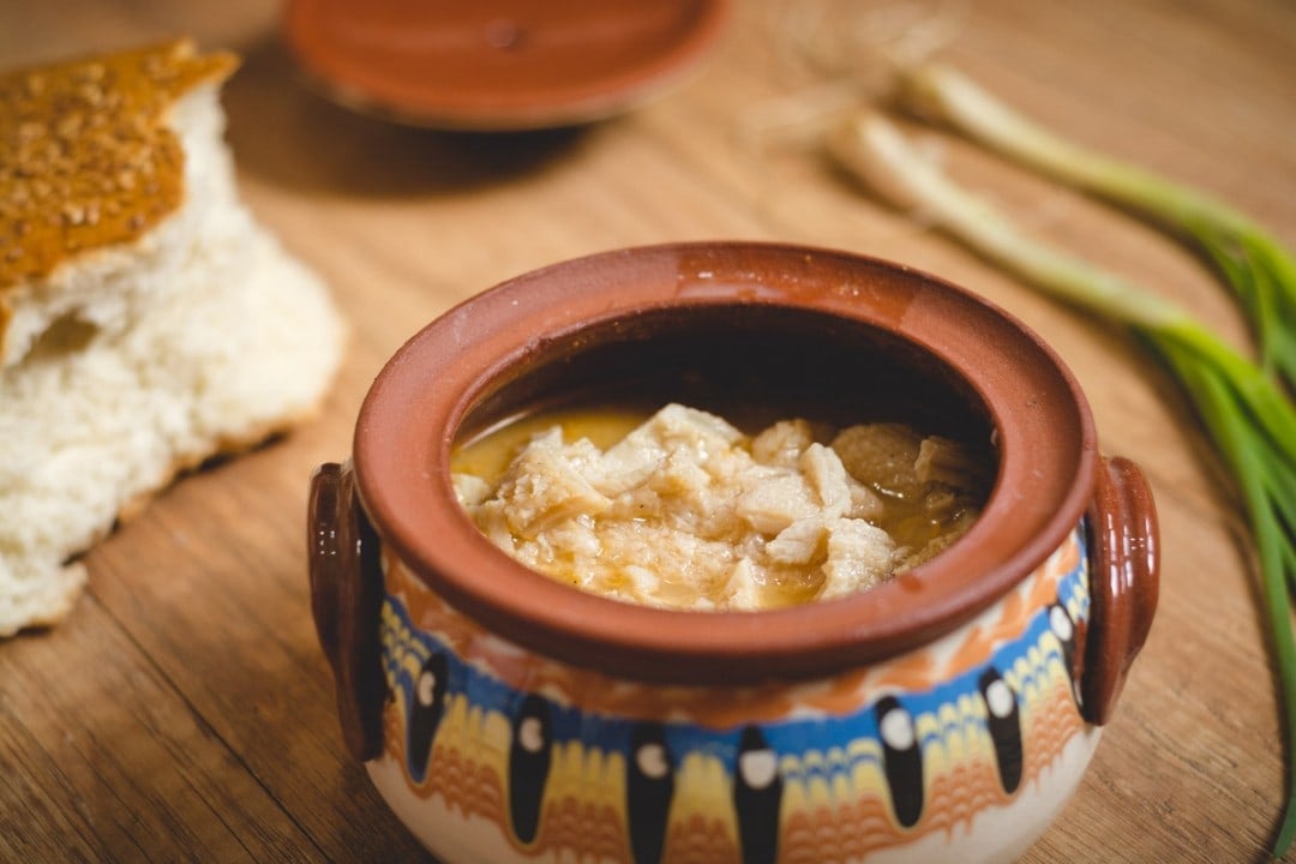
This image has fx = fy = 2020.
the pot handle at [347, 604] end-to-end length (centimeters) = 5
camera range to the pot handle at [347, 604] (centimeters) = 32
